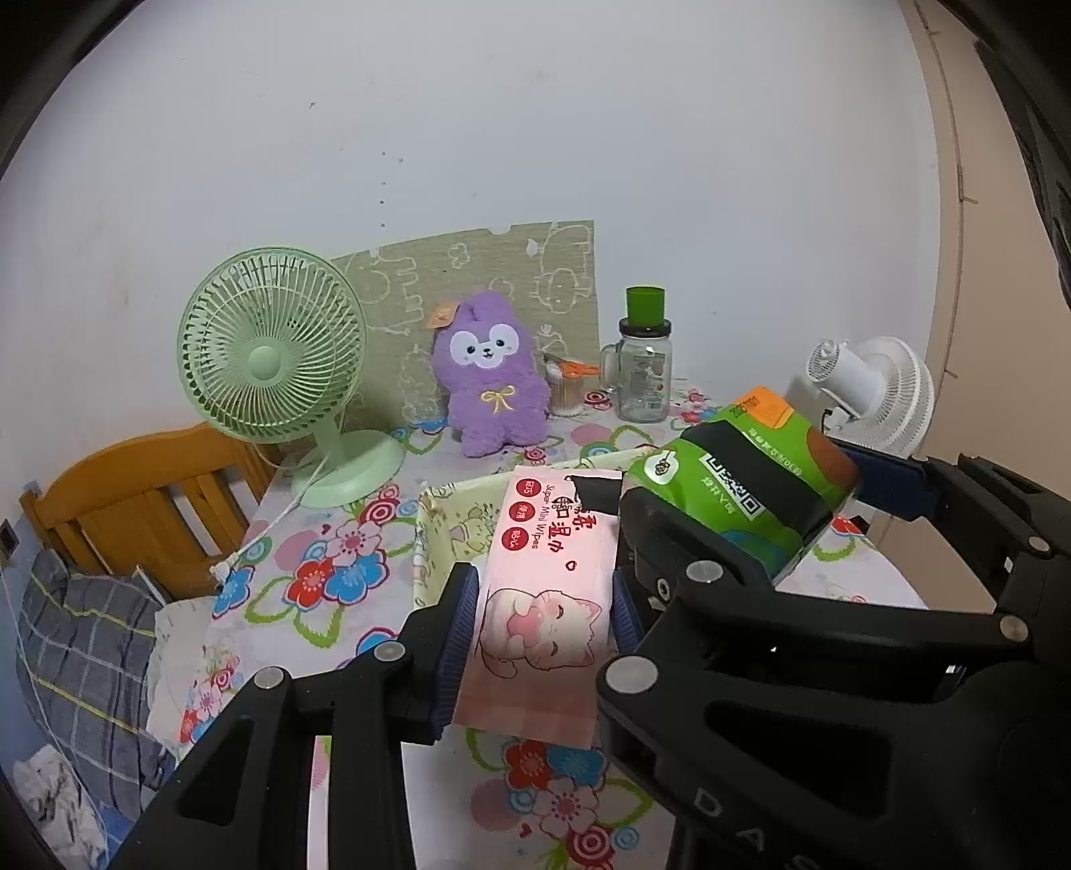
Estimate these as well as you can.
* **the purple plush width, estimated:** 12.2 cm
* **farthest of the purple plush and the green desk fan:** the purple plush
